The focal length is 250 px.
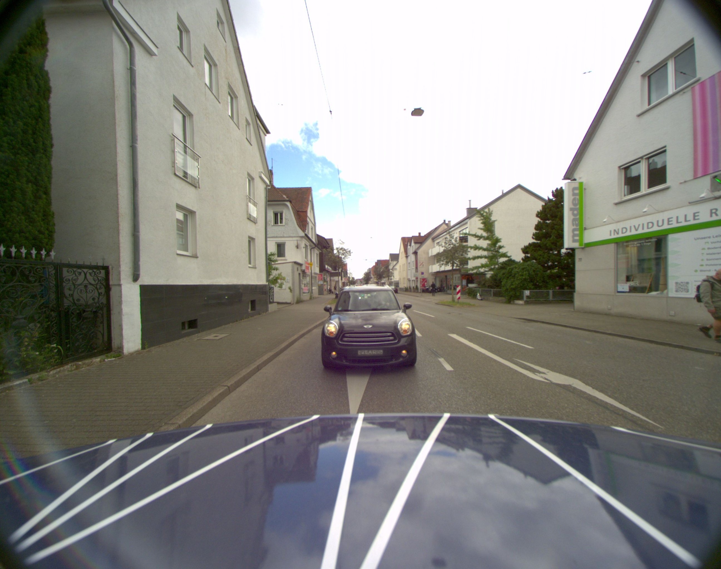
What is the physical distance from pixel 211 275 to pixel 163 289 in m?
2.12

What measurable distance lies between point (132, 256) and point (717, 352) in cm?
1326

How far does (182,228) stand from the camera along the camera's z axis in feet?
24.8

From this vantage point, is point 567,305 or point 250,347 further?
point 567,305

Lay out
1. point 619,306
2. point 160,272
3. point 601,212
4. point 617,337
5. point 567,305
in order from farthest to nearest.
point 567,305, point 601,212, point 619,306, point 617,337, point 160,272

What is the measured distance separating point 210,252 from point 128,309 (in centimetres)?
350

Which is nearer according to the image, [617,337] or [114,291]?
[114,291]

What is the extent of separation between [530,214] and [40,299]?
1449 inches

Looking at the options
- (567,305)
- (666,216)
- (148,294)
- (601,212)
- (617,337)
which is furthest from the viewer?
(567,305)

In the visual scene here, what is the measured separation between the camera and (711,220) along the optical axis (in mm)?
7679

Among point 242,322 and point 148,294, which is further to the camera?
point 242,322

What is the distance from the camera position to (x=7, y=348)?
400 cm

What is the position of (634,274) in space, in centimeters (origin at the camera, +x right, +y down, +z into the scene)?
(1271, -59, 1181)

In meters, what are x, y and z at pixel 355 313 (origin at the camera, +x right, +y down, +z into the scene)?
(-0.16, 0.68, 6.51)

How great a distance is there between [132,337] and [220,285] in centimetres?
375

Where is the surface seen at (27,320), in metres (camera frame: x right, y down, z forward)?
(-5.17, 0.51, 3.91)

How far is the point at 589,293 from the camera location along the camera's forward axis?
38.6 feet

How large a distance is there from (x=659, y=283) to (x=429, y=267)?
3437 centimetres

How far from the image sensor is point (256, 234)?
488 inches

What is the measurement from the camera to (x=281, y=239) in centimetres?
2291

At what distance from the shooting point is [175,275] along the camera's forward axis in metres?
6.86

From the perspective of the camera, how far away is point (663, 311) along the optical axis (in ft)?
29.2

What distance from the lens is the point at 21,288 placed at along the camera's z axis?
407 centimetres
